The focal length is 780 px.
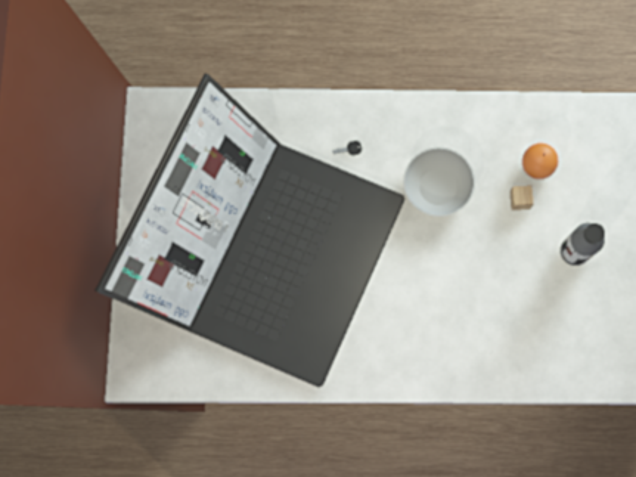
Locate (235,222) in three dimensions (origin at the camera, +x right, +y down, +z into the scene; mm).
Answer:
(-132, -25, 1282)

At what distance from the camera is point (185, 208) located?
118.3 centimetres

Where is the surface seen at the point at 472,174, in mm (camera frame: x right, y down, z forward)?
(252, -104, 1258)

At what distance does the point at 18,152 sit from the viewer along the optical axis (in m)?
0.99

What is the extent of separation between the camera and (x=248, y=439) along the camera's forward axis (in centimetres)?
189.3

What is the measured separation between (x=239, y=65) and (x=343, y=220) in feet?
3.18

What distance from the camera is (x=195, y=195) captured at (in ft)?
3.92

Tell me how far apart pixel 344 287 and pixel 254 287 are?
0.475 feet

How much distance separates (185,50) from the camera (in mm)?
2141

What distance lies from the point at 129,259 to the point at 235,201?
217mm

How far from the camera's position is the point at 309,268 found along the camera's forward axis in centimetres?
127.0

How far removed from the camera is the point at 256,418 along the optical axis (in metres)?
1.90

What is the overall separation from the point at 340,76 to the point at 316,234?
91.2 cm

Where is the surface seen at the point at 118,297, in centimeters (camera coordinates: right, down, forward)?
(-27.7, 8.4, 112.4)

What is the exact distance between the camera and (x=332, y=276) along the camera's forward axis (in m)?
1.26

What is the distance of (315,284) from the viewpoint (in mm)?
1264
